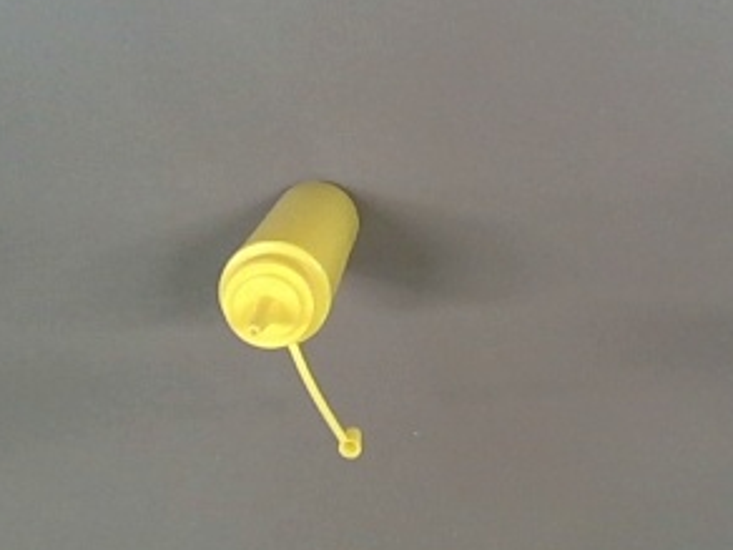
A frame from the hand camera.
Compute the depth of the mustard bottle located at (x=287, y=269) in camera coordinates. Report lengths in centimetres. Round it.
Roughly 41 cm

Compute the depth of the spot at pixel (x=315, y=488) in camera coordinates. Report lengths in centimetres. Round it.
Roughly 60 cm

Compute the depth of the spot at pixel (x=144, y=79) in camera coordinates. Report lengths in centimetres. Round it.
Roughly 54 cm

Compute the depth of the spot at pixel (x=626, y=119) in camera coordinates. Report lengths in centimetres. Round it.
Roughly 52 cm

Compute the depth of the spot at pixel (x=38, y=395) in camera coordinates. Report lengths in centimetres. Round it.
Roughly 60 cm

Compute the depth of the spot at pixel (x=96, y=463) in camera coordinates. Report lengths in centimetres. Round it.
Roughly 61 cm

